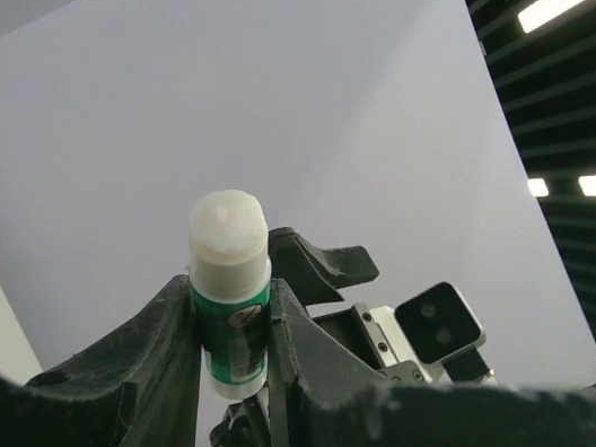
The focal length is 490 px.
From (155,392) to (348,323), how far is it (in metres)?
0.243

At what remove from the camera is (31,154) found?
80.4 cm

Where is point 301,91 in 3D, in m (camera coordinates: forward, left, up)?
(0.876, -0.005, 0.233)

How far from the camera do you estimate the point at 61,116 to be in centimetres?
81.0

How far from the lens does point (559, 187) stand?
320.7 centimetres

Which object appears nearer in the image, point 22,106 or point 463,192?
point 22,106

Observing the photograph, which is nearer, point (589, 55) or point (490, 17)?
point (589, 55)

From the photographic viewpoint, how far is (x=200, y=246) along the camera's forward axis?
103mm

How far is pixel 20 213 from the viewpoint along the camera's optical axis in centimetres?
80.2

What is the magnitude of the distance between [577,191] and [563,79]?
0.709m

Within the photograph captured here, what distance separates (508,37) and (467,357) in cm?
303.9

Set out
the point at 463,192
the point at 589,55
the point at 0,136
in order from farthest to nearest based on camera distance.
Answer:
the point at 589,55 → the point at 463,192 → the point at 0,136

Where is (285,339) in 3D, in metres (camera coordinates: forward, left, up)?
(0.095, 0.003, -0.022)

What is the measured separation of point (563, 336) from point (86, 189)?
93.2 cm

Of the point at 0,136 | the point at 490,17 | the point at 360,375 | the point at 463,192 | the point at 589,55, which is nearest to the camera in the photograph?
the point at 360,375

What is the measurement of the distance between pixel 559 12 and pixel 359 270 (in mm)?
2729

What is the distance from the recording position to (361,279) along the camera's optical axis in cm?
28.8

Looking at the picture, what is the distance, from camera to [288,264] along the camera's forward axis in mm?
225

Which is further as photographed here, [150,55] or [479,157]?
[479,157]

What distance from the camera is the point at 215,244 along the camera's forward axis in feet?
0.334

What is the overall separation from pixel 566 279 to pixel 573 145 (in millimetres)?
2292

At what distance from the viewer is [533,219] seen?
96.0 centimetres

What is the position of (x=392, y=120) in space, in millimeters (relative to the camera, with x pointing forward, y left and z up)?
(906, -167, 186)
